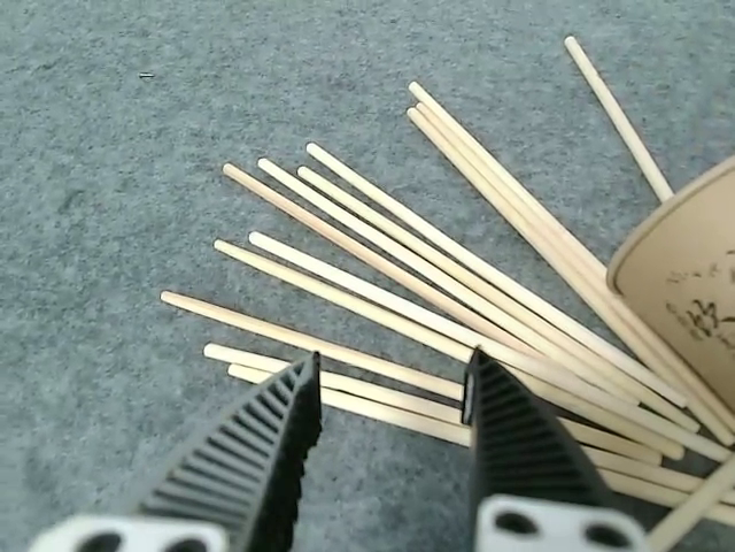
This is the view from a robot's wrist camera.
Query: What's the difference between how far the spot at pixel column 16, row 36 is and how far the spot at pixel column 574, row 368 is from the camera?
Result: It's 0.172 metres deeper.
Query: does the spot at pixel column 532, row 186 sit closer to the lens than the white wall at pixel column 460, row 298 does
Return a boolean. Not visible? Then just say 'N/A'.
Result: N/A
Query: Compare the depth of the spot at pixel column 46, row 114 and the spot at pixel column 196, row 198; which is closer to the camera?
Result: I'd say the spot at pixel column 196, row 198.
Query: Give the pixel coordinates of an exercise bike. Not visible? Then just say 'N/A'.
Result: N/A
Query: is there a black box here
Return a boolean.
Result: false
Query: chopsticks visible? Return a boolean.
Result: true
